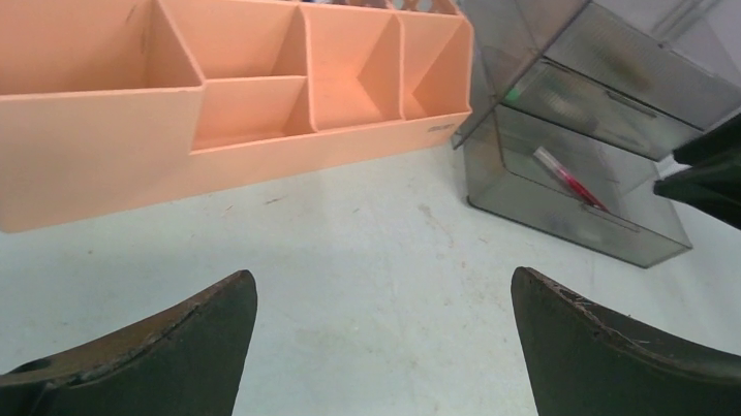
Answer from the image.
Is the red pen at <553, 165> within 20 cm of the gripper's fingertips, taking the shortest straight path?
=> No.
If the robot picked up the red pen at <553, 165> and set it down at the orange organizer at <145, 96>, would the object move farther from the camera or closer to the camera?
=> Closer.
To get to the orange organizer at <145, 96>, must the red pen at <553, 165> move right or left in the picture?
=> Left.
